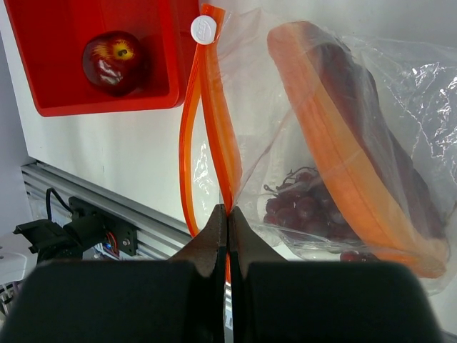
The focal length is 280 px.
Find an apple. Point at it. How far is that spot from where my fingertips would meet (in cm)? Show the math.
Where the fingertips would meet: at (228, 211), depth ≈ 14.9 cm
Apple: at (115, 57), depth ≈ 32.3 cm
Ahead = object depth - fingertip depth = 32.3 - 14.9 = 17.4 cm
Right of the fingertips ≈ -13.4 cm
Down from the fingertips ≈ -15.6 cm
Distance = √(ahead² + right² + down²) = √(17.4² + (-13.4)² + (-15.6)²) = 26.9 cm
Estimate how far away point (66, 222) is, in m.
0.651
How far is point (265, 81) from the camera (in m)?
0.306
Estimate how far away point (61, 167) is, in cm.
59.4
